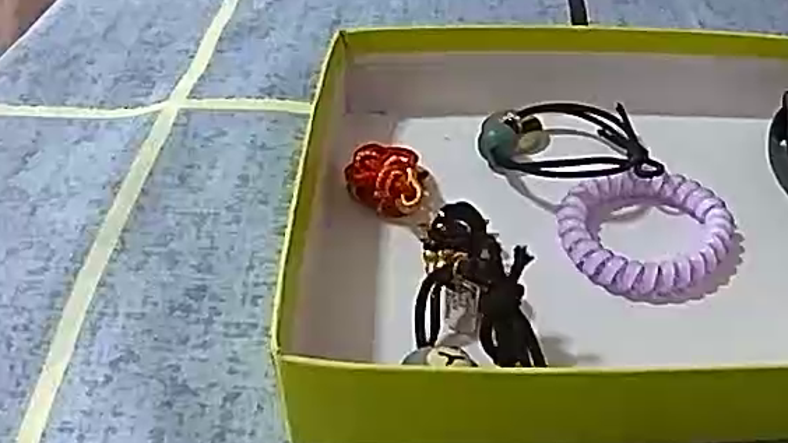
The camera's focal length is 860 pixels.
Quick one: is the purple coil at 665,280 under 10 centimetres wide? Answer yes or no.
yes
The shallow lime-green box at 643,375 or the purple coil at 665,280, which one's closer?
the shallow lime-green box
